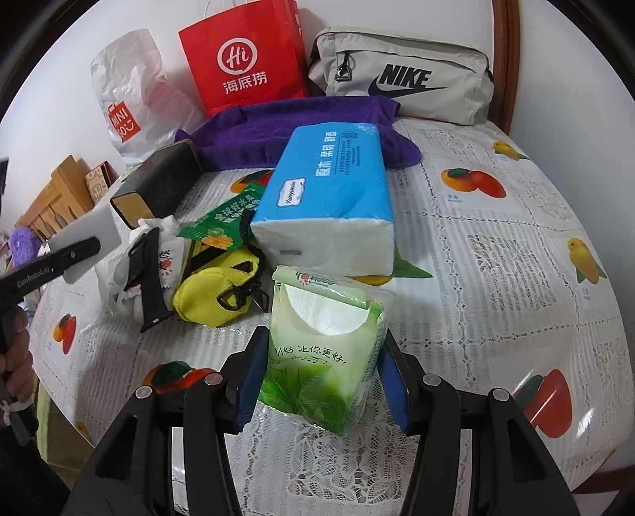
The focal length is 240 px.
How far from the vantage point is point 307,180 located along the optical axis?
0.15 meters

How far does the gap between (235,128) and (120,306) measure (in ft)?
1.34

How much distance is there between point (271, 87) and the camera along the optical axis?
383 millimetres

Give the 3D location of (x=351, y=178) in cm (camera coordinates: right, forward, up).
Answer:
(1.9, 15.2, 6.0)

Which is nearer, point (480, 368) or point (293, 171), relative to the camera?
point (480, 368)

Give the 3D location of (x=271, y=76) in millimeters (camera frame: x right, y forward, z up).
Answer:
(-101, 364, 381)

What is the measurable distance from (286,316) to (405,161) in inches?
9.25

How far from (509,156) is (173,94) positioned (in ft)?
2.17

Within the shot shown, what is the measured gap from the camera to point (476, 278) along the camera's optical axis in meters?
0.16

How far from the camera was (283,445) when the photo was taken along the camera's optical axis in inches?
4.41

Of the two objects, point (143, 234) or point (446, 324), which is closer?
point (446, 324)

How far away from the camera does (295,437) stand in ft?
0.38

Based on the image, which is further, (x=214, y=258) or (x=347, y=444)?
(x=214, y=258)

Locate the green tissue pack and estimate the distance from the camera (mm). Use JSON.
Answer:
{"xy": [322, 349], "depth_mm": 97}

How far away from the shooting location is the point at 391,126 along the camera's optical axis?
33.3cm

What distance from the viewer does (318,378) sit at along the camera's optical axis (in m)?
0.10

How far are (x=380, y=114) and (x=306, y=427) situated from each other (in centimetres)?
37.2

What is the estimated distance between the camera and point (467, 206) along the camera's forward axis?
0.682ft
